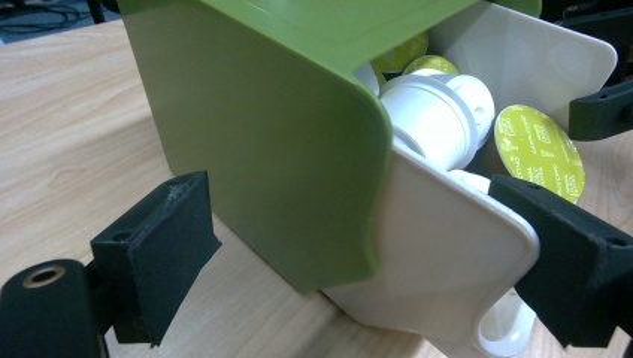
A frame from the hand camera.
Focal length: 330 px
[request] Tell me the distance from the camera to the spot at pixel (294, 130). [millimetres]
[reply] about 101mm
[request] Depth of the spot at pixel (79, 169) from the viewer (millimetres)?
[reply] about 209mm
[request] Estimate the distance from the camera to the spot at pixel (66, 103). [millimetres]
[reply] about 249mm
